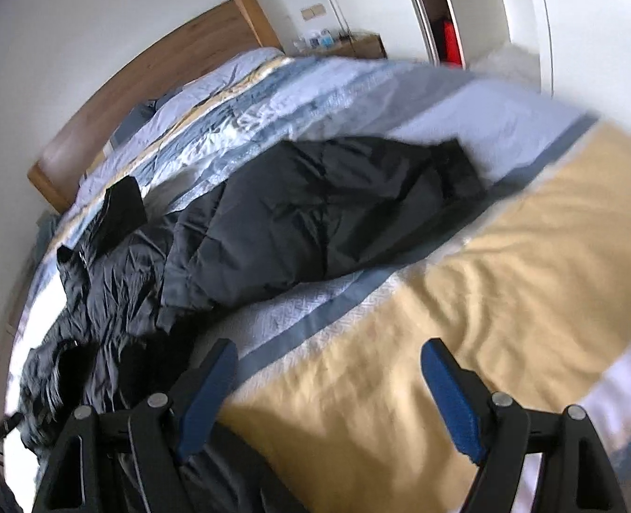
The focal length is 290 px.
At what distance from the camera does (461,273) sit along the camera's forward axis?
227 mm

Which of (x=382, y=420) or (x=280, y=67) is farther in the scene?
(x=280, y=67)

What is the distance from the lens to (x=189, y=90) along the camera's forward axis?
1.225 m

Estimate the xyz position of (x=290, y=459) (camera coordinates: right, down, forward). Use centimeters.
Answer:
(-2.1, 15.8, 18.3)

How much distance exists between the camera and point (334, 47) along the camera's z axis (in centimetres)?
138.2

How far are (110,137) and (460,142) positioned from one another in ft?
6.113

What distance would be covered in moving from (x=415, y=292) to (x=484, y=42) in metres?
1.617

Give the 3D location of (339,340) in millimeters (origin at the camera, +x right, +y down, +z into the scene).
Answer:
(20, 70, 235)

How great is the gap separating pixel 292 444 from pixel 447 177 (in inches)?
10.63

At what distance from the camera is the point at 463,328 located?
20.1 centimetres

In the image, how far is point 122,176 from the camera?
3.549ft

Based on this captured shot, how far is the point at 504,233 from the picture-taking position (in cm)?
22.5

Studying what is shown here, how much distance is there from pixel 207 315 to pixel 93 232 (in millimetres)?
395

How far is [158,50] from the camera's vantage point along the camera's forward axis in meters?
1.198

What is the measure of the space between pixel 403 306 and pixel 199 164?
1.904 feet

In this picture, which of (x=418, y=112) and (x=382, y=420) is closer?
(x=382, y=420)

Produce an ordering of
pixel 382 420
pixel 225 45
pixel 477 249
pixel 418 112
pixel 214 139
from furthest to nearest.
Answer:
pixel 225 45, pixel 214 139, pixel 418 112, pixel 477 249, pixel 382 420

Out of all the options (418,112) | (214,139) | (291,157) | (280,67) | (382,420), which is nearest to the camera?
(382,420)

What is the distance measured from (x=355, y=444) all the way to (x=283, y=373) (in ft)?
0.289

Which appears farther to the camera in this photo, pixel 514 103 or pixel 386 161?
pixel 514 103

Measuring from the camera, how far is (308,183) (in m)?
0.263

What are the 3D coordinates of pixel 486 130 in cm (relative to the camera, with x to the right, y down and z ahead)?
(22.4, -16.9, 30.7)

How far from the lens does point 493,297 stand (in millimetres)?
203
